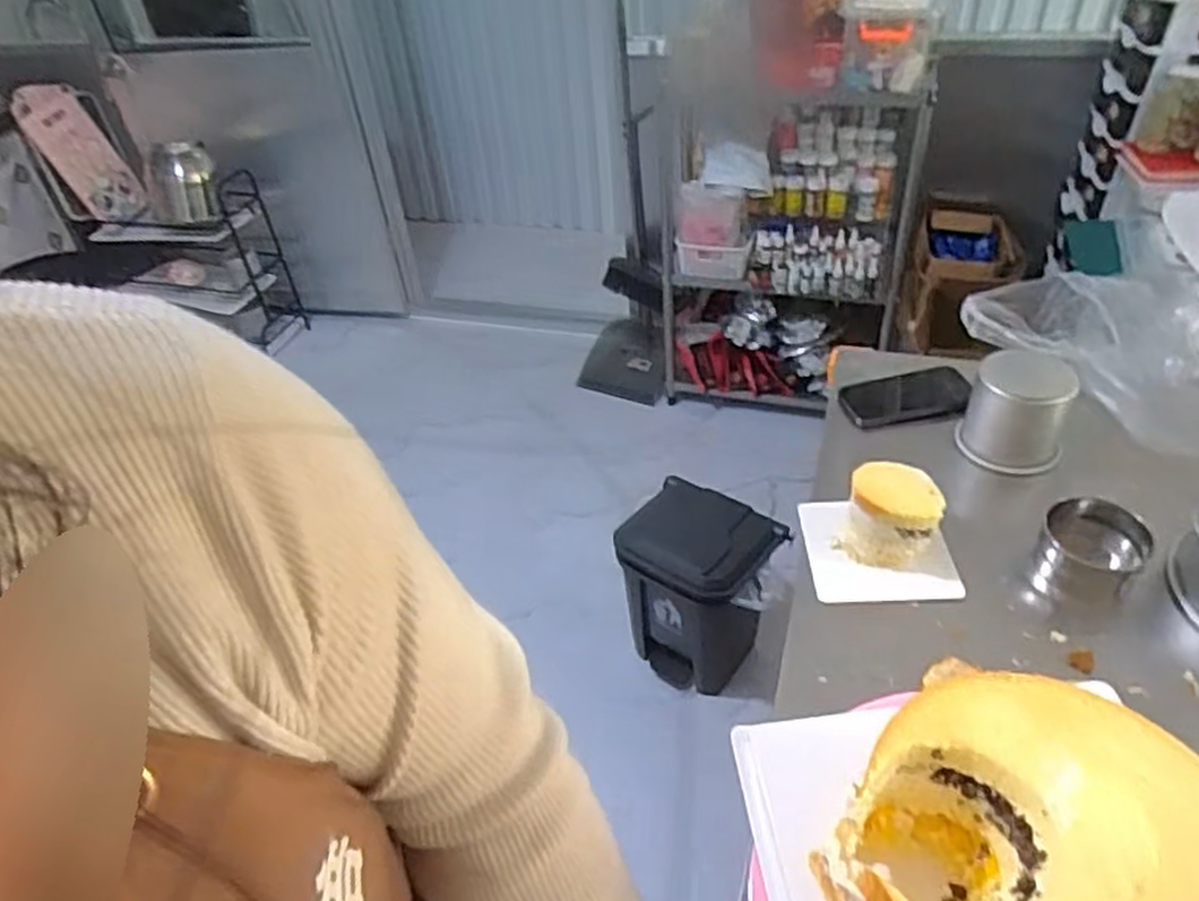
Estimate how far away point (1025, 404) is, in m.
0.881
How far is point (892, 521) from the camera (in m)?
0.782
